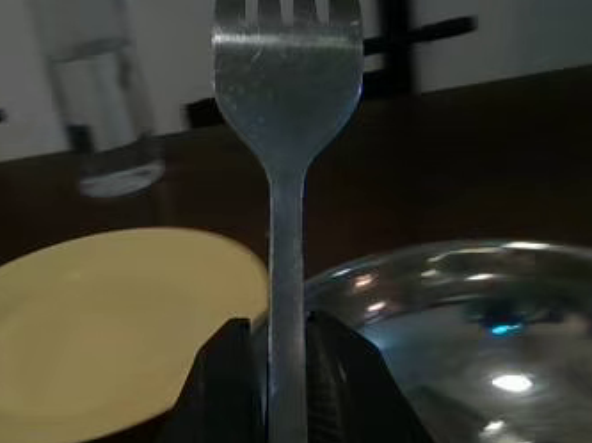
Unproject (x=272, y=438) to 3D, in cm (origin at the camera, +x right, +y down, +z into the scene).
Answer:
(-0.3, 2.5, 8.2)

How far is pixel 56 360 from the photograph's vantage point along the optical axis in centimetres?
37.1

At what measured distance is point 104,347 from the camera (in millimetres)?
378

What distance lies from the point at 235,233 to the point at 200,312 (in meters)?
0.100

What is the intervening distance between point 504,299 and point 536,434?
0.049m

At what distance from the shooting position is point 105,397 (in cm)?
33.8

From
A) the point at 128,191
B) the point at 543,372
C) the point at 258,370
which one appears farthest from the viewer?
the point at 128,191

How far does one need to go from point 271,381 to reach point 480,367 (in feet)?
0.606

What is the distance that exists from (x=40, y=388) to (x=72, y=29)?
0.296m

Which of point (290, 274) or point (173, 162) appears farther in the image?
point (173, 162)

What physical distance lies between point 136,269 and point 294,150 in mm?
341

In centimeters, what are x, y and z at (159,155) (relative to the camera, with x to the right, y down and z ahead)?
(-11.7, -5.5, 60.7)

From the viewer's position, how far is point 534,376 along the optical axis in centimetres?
25.3

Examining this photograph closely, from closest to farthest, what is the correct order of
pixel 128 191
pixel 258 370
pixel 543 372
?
pixel 258 370 → pixel 543 372 → pixel 128 191

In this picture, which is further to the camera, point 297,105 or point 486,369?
point 486,369

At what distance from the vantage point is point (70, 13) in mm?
529

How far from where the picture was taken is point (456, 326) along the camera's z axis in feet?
0.868

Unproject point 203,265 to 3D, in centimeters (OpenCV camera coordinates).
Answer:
(-5.6, 2.7, 43.2)

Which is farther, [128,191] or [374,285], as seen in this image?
[128,191]

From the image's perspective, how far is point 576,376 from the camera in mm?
250

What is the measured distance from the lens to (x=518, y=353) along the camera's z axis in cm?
25.8

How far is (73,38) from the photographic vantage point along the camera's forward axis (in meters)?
0.534

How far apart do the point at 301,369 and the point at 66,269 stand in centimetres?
39.2
